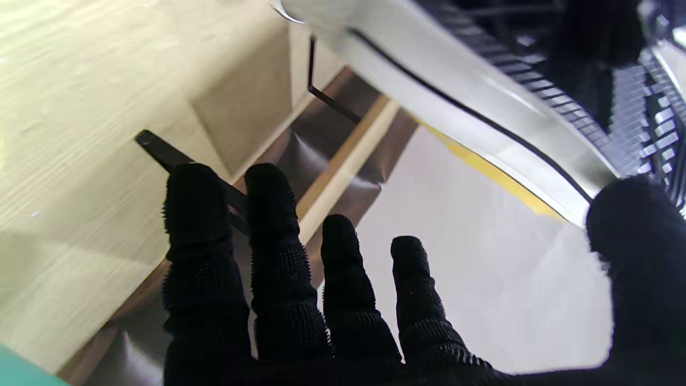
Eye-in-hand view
Between the spot at pixel (583, 287) and the spot at pixel (109, 201), the one that lies farther from the camera is the spot at pixel (583, 287).
From the camera's viewpoint, the closer of the spot at pixel (508, 296) and the spot at pixel (639, 343) is the spot at pixel (639, 343).
The camera is separated from the spot at pixel (262, 61) by 365mm.
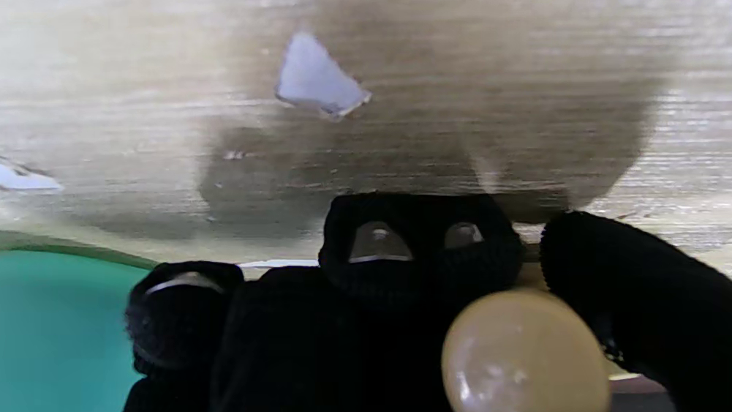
Between the spot at pixel (14, 115) and the spot at pixel (87, 336), the one that lies farther from the camera is the spot at pixel (87, 336).
From the camera's viewpoint, the closer of the spot at pixel (79, 250) and the spot at pixel (330, 129) is the spot at pixel (330, 129).
The camera is separated from the spot at pixel (467, 175) by 72mm.
